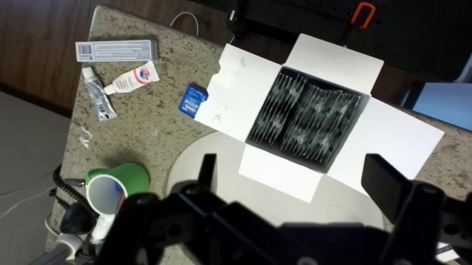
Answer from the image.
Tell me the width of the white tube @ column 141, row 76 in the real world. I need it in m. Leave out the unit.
0.032
